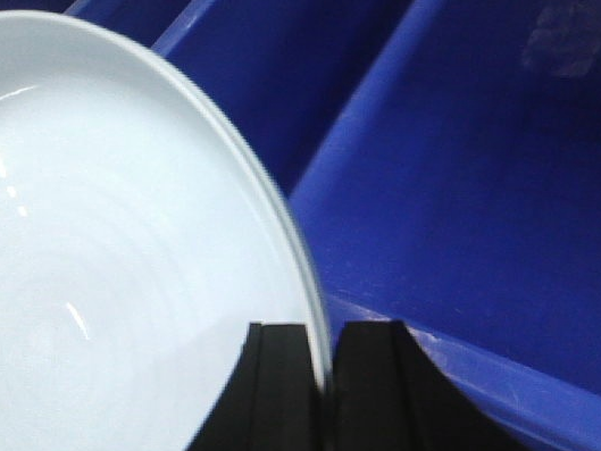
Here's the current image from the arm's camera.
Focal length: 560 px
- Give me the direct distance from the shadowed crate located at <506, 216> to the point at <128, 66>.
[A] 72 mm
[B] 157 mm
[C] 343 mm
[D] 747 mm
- [C] 343 mm
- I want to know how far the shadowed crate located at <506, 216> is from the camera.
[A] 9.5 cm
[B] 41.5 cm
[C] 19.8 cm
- [B] 41.5 cm
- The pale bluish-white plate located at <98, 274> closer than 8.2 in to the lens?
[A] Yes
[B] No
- [A] Yes
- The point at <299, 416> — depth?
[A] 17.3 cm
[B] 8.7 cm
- [B] 8.7 cm
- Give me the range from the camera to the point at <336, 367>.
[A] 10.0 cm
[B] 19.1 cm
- [A] 10.0 cm
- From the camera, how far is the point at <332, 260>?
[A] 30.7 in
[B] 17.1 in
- [B] 17.1 in
